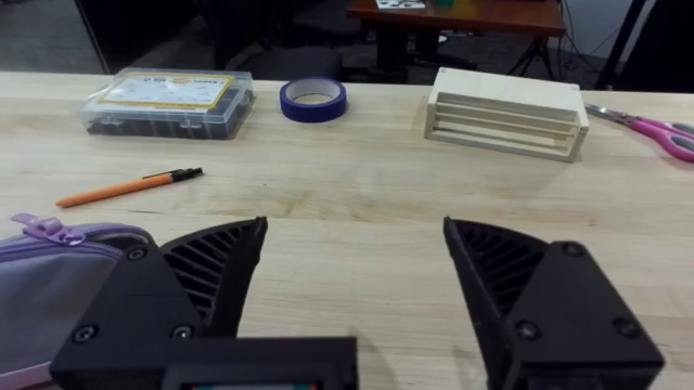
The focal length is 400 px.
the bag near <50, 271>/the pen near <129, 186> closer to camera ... bag
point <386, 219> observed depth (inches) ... 16.1
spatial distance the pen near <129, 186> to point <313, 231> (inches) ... 8.4
